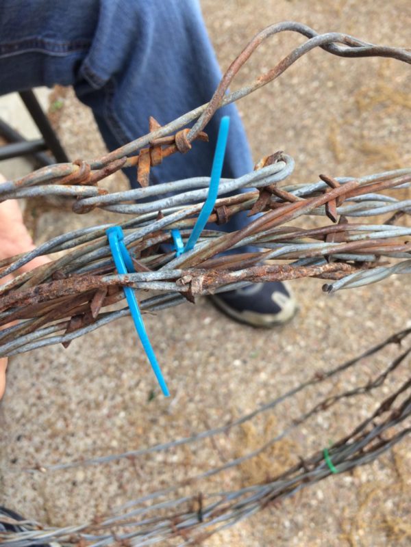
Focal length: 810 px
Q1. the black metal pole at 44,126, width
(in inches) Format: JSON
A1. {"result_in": 0.7}

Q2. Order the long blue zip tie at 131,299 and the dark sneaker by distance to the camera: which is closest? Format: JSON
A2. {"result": "long blue zip tie"}

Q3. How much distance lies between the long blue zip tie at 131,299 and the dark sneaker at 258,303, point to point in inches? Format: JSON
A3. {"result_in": 20.3}

